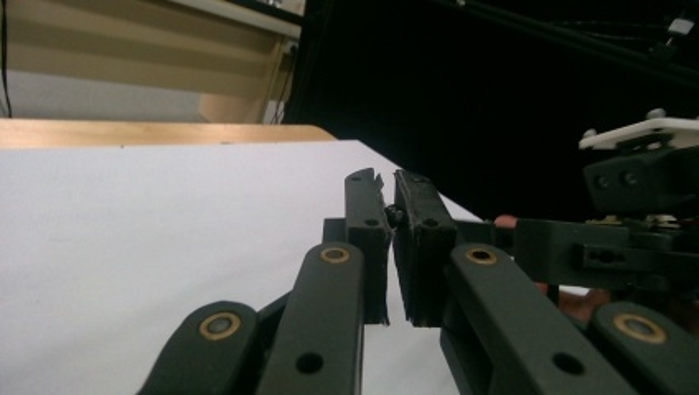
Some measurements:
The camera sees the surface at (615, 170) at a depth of 203 millimeters.
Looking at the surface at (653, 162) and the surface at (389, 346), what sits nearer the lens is the surface at (653, 162).
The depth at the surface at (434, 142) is 1220 millimeters.
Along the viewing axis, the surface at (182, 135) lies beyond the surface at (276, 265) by 179 millimeters.
